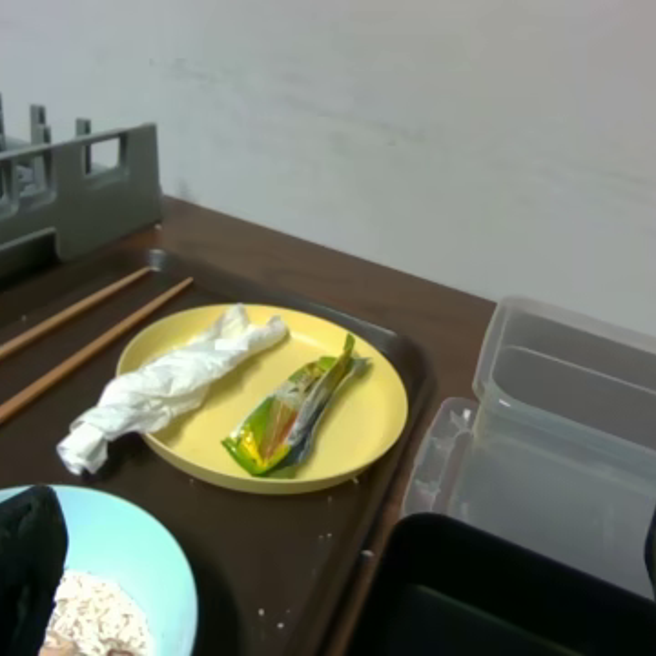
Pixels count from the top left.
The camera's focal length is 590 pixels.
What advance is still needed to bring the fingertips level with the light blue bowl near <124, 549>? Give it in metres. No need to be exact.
0.11
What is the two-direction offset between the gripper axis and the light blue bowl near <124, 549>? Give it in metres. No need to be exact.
left 0.09; down 0.12
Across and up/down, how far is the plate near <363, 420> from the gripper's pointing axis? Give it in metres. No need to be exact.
right 0.01; down 0.14
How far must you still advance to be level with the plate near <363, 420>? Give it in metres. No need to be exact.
0.25
